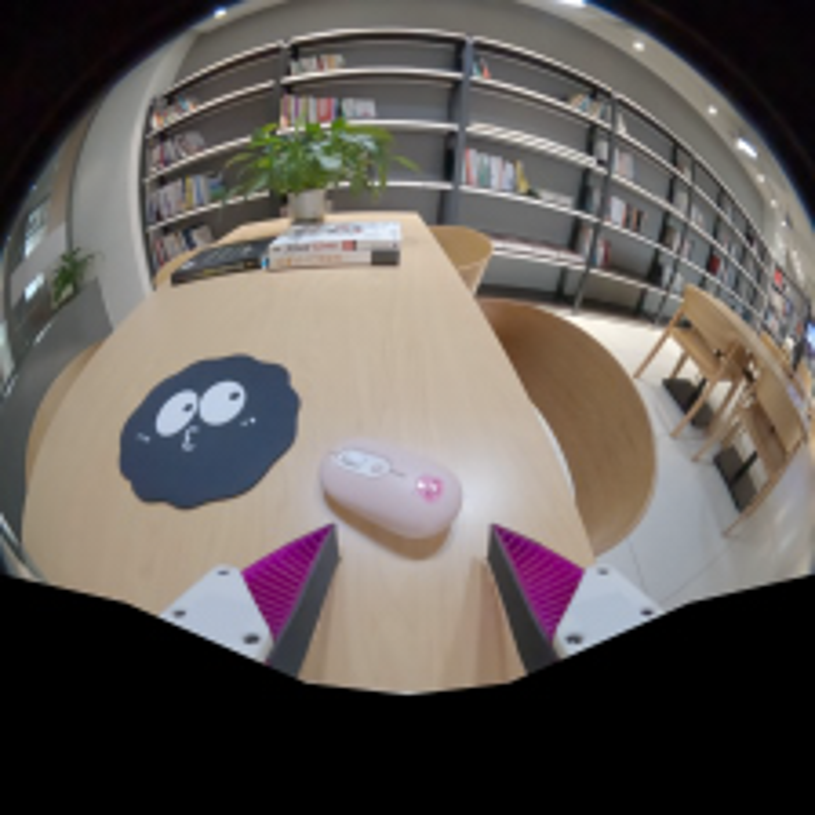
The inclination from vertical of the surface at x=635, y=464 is 13 deg.
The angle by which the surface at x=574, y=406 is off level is 78 deg.
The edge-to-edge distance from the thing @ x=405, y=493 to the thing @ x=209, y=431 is 2.0 inches.
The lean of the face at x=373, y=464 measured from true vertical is 79 deg.
